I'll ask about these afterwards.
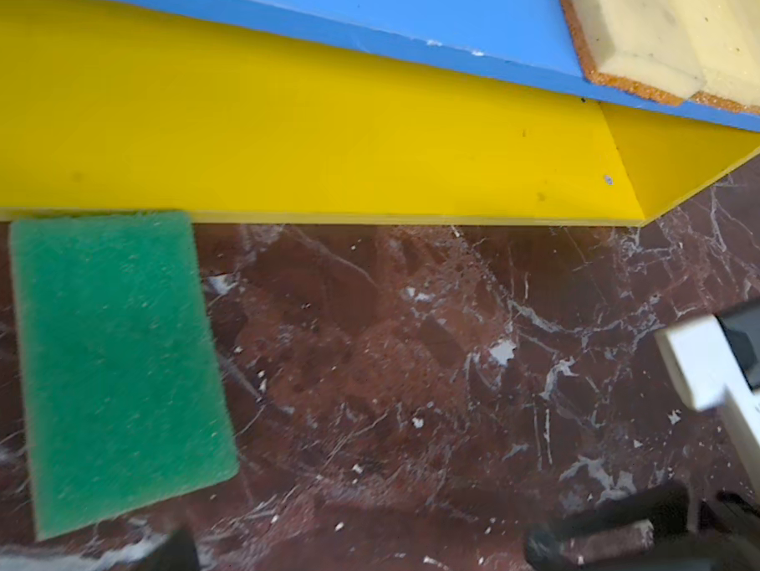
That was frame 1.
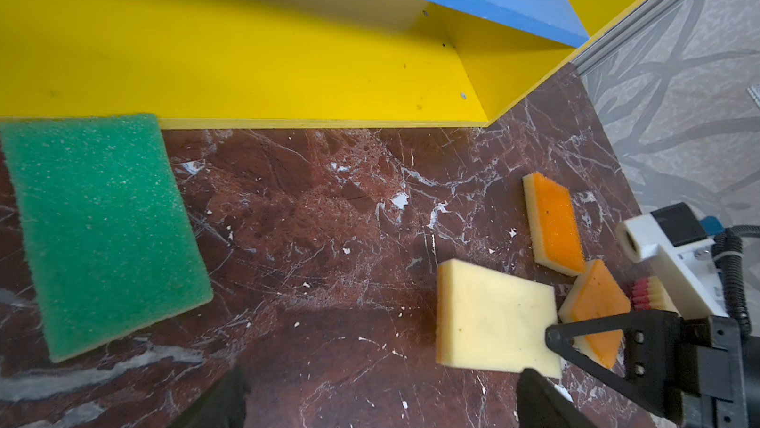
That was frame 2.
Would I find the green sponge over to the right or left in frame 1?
left
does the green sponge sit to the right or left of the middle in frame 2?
left
